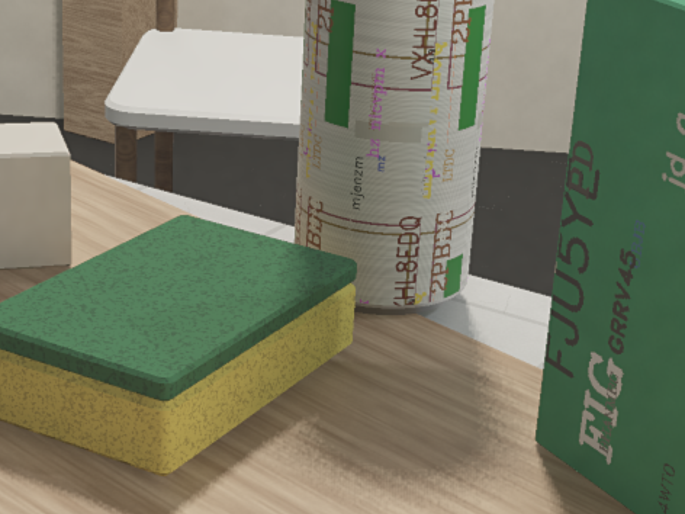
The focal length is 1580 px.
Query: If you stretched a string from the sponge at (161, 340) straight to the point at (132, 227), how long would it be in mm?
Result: 143mm.
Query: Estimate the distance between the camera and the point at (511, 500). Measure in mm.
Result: 369mm.
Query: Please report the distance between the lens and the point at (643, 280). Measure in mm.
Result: 350mm.
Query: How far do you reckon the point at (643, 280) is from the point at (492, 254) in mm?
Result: 2533mm.
